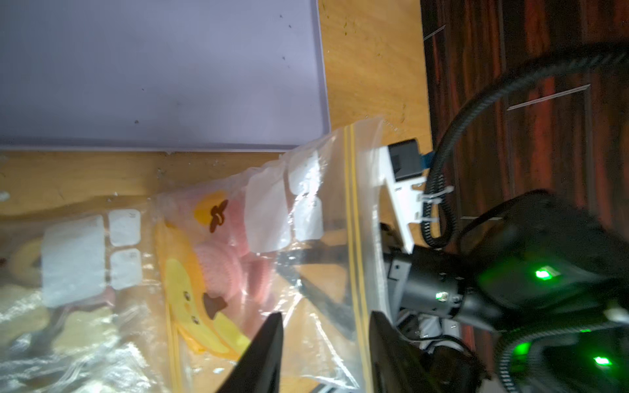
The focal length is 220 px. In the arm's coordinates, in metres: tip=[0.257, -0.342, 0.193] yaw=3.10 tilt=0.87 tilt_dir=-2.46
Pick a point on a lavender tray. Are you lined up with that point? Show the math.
Lavender tray: at (153, 67)
Where the gripper would land if it went straight down: (207, 260)
Offset right in the image: about -0.051 m
Offset up in the image: about 0.172 m
Image right, in the arm's axes = (cos(yaw), sin(yaw)) = (cos(3.10), sin(3.10)) = (-0.999, 0.042)
Image up, in the arm's axes = (-sin(yaw), cos(yaw)) = (-0.042, -0.999)
Move = offset right * image right + offset up * image up = -0.051 * (-0.999, 0.042) + 0.172 * (-0.042, -0.999) = (0.044, -0.174) m
New position = tip + move = (0.257, -0.342) + (0.044, -0.174) = (0.301, -0.516) m
Length of the move = sqrt(0.044^2 + (-0.174)^2) = 0.179 m
Lined up (within 0.02 m)? 0.179 >= 0.02, so no
